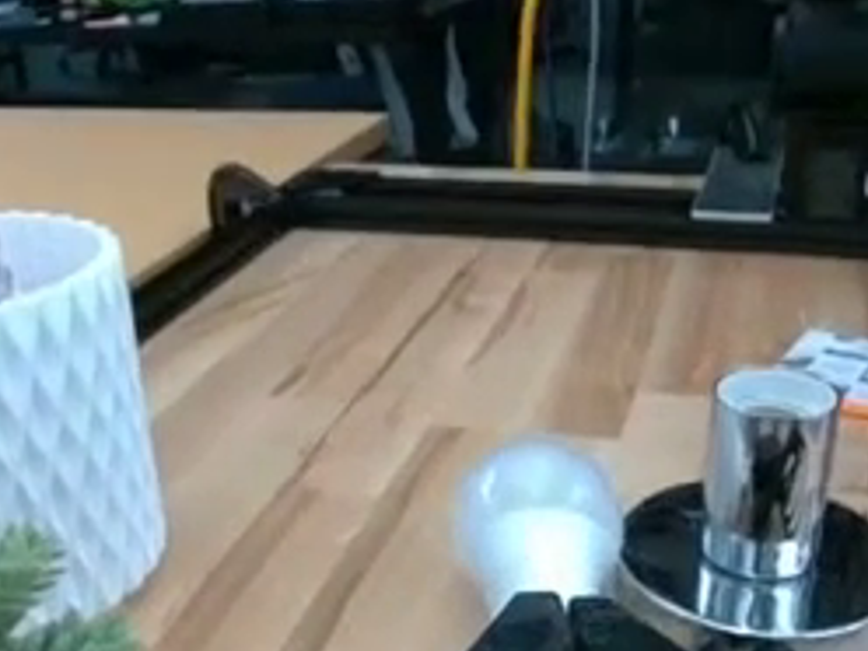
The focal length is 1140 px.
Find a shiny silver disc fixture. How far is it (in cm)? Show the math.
Pixel: (764, 575)
Edges: (627, 587), (835, 505)
Span in pixels = √((835 − 627)² + (587 − 505)²) = 224 px
Actual span ≈ 7.0 cm
Distance = focal length × actual span ÷ span in pixels = 1140 × 7.0 ÷ 224 = 35.6 cm
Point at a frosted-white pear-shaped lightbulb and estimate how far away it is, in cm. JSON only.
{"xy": [565, 540], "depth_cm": 36.0}
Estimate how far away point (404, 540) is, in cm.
43.8
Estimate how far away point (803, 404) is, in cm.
34.0
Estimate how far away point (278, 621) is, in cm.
39.7
